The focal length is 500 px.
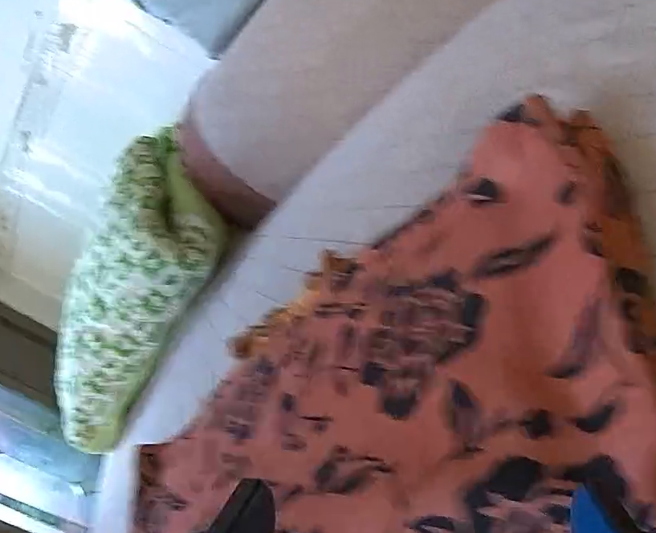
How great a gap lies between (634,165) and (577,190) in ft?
0.193

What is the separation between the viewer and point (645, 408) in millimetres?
111

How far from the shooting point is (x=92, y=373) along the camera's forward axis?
0.779 m

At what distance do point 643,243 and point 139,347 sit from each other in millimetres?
737

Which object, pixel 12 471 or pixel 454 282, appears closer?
pixel 454 282

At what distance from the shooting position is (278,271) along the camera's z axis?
0.544 m

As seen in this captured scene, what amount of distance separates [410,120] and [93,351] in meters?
0.623

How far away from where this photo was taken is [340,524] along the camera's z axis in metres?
0.191

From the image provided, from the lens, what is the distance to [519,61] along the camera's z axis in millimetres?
376

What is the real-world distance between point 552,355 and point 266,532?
111mm

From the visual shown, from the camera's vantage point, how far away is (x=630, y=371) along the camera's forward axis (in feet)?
0.397

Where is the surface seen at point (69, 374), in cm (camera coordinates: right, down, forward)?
(-48.5, 17.6, 81.1)

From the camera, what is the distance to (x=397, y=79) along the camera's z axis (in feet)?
2.016

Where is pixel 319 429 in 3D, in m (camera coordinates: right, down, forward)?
(-0.006, 0.085, 0.252)

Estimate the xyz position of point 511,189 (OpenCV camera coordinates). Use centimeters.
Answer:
(8.5, -3.8, 22.0)

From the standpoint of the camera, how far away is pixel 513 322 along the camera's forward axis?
17.7 cm

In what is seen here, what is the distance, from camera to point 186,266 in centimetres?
69.8

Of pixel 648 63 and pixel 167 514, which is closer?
pixel 648 63

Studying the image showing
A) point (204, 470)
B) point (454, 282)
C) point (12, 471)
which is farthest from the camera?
point (12, 471)

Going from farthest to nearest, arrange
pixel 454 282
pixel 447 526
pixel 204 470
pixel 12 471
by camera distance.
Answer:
pixel 12 471, pixel 204 470, pixel 454 282, pixel 447 526

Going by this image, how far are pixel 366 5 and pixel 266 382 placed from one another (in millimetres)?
496

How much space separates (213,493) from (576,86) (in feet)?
1.253
